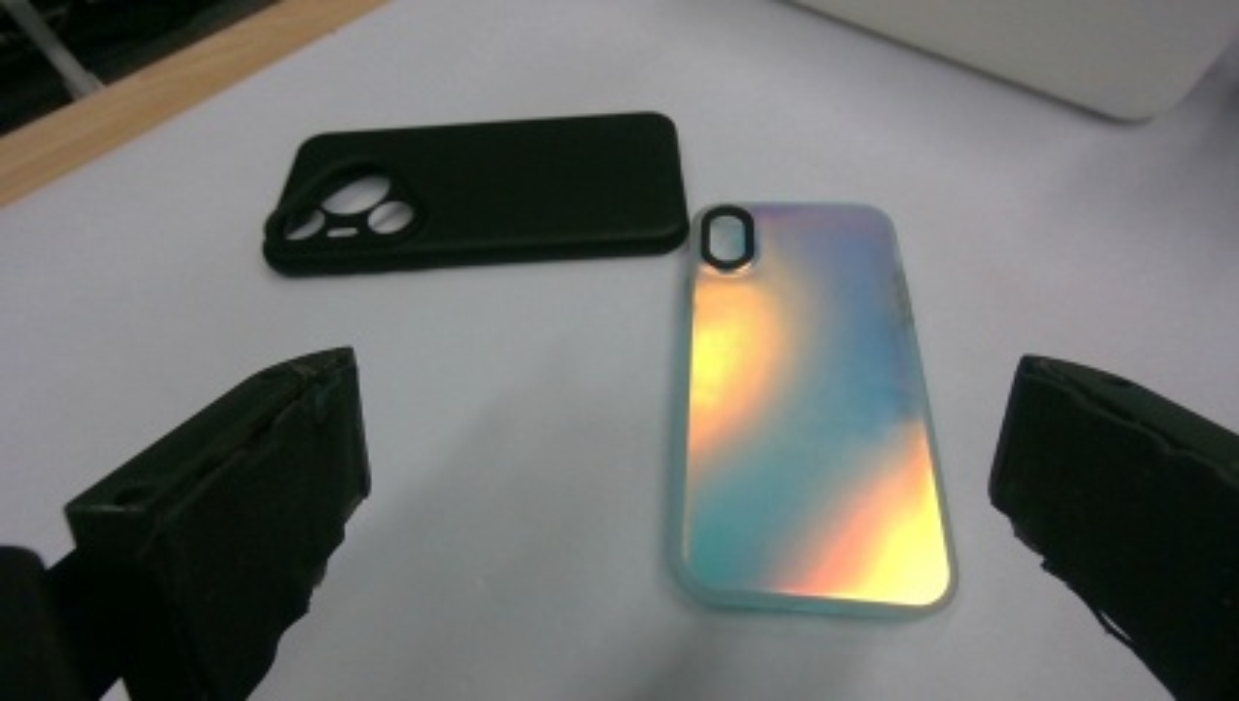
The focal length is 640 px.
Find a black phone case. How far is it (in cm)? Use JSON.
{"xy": [483, 188], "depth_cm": 25.2}
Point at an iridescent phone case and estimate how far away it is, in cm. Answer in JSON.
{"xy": [807, 407], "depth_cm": 19.9}
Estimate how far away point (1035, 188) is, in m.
0.254
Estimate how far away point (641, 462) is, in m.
0.197
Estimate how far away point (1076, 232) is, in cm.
24.0
